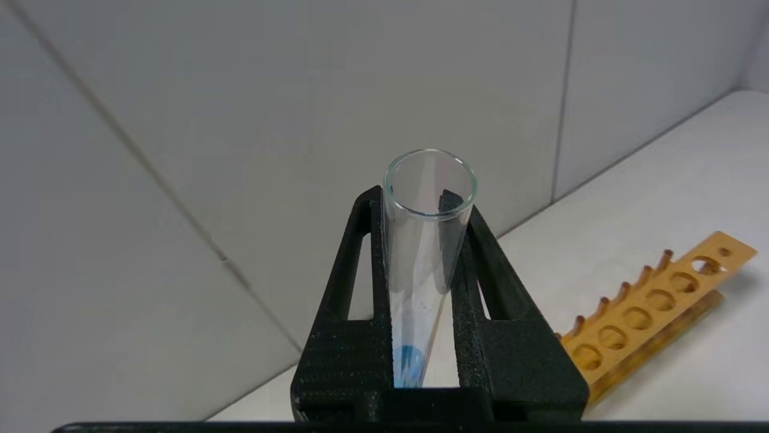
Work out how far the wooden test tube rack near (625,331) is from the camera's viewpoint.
Looking through the camera, the wooden test tube rack near (625,331) is about 32.8 cm away.
